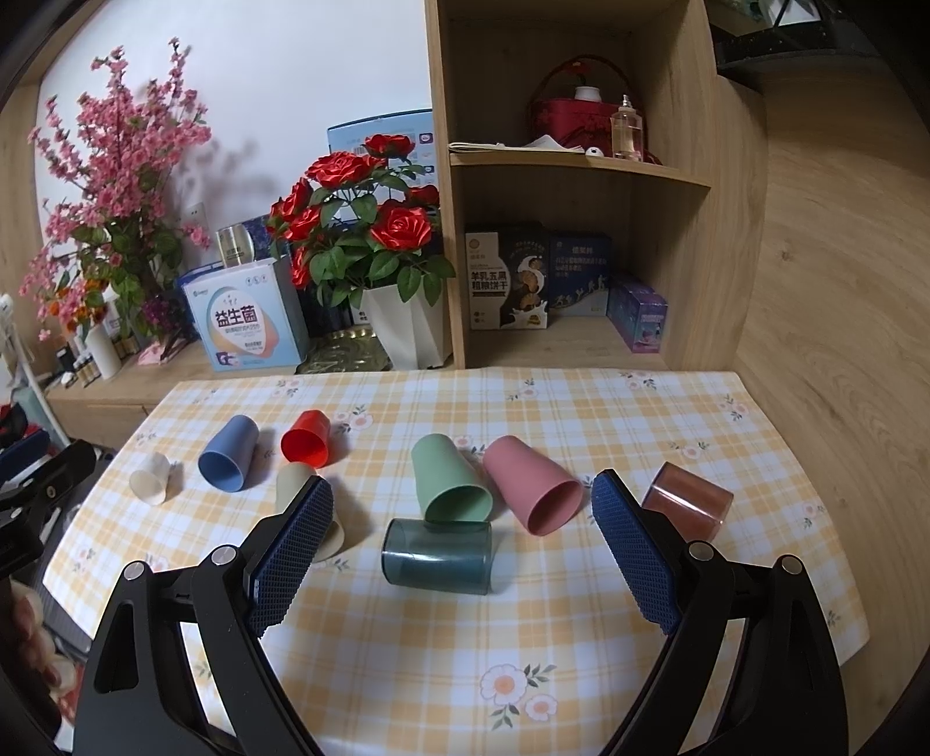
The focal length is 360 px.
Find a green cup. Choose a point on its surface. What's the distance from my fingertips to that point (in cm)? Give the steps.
Where the fingertips would meet: at (462, 486), depth ≈ 12.9 cm
Green cup: at (451, 480), depth ≈ 33.1 cm
Ahead = object depth - fingertip depth = 33.1 - 12.9 = 20.2 cm
Right of the fingertips ≈ -0.8 cm
Down from the fingertips ≈ 5.1 cm
Straight-line distance = √(ahead² + right² + down²) = √(20.2² + (-0.8)² + 5.1²) = 20.8 cm
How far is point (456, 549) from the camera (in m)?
0.275
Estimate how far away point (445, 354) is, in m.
0.668
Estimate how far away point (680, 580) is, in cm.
6.3
